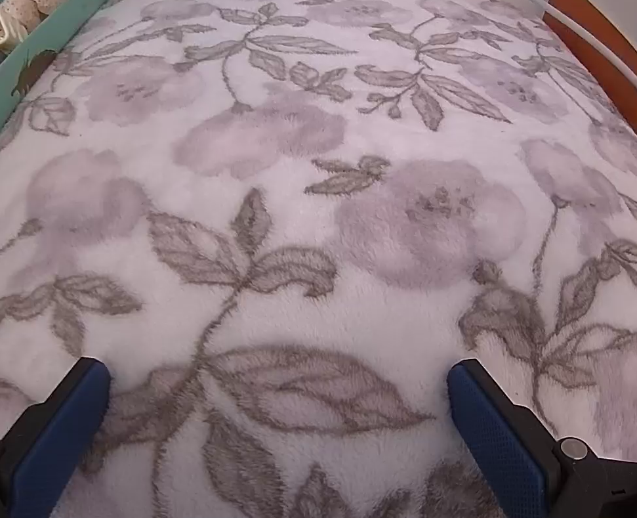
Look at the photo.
How much further away from here is the surface at (x=477, y=291) than the surface at (x=136, y=412) in cm?

Approximately 3.0 cm.

Give the depth of the surface at (x=46, y=322) relative to the camera. Give it in cm.

It's about 10.6 cm away.

Depth estimate for the surface at (x=312, y=209), please. Give it in cm.

14.0 cm from the camera.

For this image, determine the depth of the surface at (x=56, y=332). Give it in cm.

About 10.5 cm from the camera.

